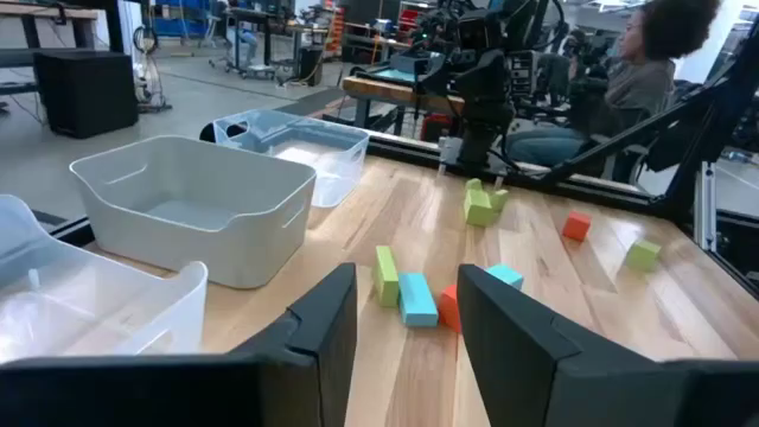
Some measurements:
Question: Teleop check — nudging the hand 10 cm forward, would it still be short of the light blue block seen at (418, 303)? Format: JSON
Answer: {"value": true}

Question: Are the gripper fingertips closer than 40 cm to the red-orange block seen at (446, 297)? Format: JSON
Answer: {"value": true}

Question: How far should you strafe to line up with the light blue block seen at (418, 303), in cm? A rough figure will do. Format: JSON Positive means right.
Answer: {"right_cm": 2}

